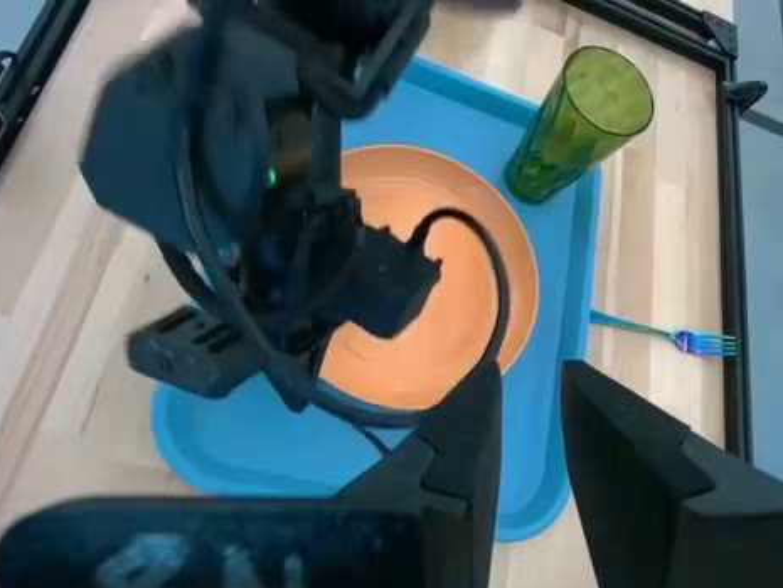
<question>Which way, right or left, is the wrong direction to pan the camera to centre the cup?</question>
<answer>left</answer>
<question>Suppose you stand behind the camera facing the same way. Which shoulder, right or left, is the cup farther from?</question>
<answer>left</answer>
